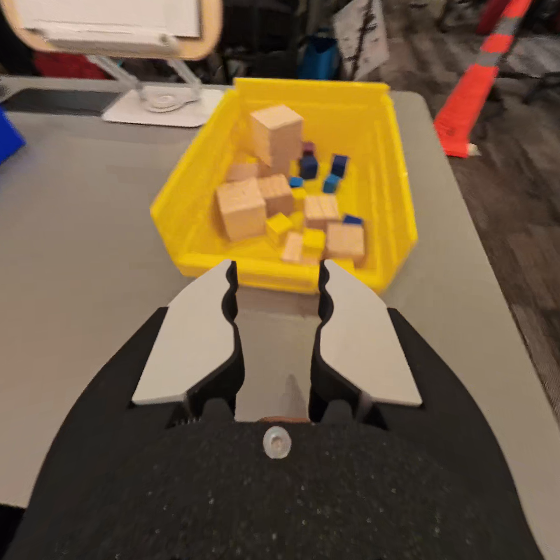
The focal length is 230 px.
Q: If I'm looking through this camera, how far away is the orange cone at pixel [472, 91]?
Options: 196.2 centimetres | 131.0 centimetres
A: 131.0 centimetres
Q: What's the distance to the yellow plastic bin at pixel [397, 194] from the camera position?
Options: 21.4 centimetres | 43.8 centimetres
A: 21.4 centimetres
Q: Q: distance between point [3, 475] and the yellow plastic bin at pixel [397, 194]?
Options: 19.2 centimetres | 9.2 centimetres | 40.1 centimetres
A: 40.1 centimetres
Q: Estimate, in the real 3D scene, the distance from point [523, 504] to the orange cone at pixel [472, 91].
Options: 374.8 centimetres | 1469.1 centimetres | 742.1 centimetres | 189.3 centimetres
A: 189.3 centimetres
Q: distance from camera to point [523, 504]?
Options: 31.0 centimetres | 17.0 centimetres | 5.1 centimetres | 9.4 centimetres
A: 17.0 centimetres
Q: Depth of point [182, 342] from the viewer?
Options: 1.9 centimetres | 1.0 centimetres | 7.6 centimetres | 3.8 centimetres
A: 7.6 centimetres
